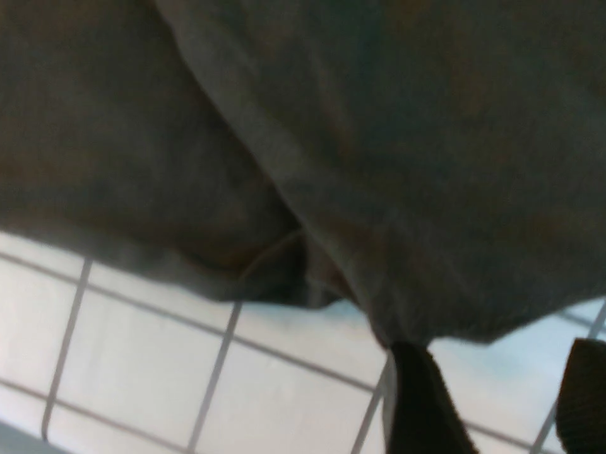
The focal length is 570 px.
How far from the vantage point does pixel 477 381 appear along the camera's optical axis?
0.555 feet

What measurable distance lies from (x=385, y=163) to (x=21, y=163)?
10.9 cm

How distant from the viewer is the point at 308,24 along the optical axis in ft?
0.499

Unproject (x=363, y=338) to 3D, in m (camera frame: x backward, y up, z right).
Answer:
(-0.172, -0.034, 0.018)

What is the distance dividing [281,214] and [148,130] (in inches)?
1.81

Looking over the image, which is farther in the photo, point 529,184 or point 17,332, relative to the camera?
point 17,332

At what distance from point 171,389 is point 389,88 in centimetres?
11.5

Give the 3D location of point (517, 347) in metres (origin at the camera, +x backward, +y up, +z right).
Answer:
(-0.166, -0.035, 0.062)

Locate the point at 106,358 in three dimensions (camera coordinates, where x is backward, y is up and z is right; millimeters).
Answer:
(-184, -43, -64)

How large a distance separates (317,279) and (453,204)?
0.042 metres

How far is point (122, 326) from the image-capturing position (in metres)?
0.182

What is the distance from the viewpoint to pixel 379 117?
15.2 centimetres

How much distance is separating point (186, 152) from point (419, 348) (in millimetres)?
93

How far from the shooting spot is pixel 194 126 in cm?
16.6

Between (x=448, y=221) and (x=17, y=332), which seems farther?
(x=17, y=332)

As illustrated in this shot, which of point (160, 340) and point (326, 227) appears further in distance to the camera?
point (160, 340)

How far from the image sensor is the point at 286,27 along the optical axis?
0.500 feet

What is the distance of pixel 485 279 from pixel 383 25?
2.81 inches

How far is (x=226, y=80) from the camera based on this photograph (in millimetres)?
153

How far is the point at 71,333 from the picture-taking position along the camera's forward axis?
0.605ft

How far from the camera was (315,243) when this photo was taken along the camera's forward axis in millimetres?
158
